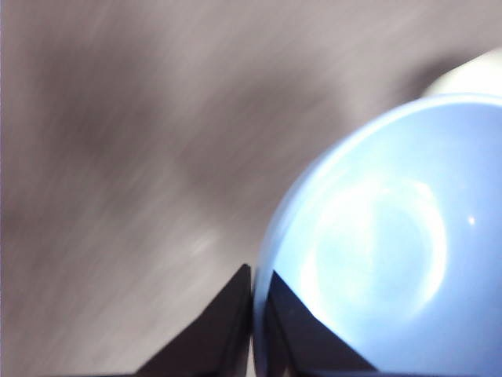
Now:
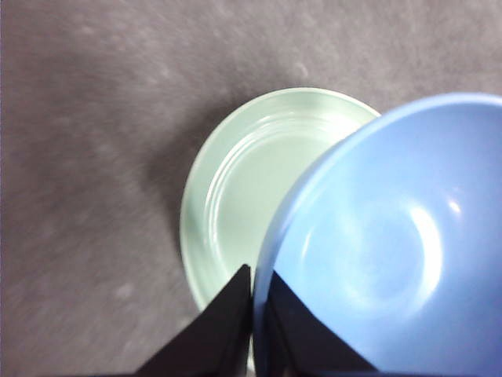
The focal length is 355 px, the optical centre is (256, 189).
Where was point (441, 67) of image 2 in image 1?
out of view
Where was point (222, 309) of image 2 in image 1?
on the gripper
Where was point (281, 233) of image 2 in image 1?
moved
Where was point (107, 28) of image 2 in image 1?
out of view
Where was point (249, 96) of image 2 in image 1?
[444, 68]
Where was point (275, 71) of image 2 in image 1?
[465, 55]
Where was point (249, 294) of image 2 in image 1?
on the gripper
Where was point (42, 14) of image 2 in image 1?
out of view
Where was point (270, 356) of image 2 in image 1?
on the gripper
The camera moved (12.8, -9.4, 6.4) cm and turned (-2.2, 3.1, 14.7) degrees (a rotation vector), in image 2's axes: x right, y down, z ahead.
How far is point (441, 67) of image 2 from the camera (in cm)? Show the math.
Match in image 1: out of view, so can't triangulate
Depth: about 35.6 cm
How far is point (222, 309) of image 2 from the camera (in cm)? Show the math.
Match in image 1: it moves with the camera, so can't triangulate
Depth: about 9.1 cm
